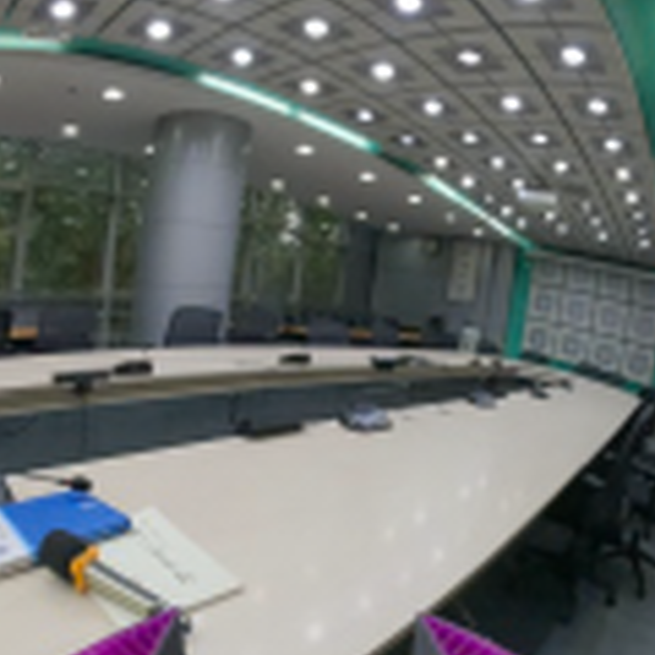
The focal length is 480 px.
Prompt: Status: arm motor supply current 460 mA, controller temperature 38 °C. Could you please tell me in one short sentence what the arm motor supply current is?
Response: The arm motor supply current is 460 mA.

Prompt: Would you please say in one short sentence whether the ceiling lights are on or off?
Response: The ceiling lights are on.

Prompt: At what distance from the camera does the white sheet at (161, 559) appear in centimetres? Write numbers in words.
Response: Sixty-seven centimetres.

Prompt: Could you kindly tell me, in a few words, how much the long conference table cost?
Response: Can't tell from the photo.

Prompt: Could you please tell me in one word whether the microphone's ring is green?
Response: Orange.

